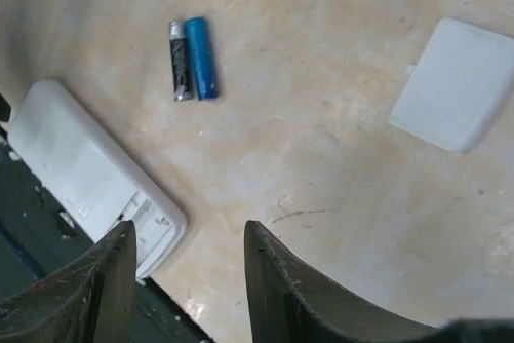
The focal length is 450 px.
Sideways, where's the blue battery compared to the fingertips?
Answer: 0.005 m right.
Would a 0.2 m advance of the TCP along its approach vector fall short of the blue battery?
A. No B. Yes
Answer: A. No
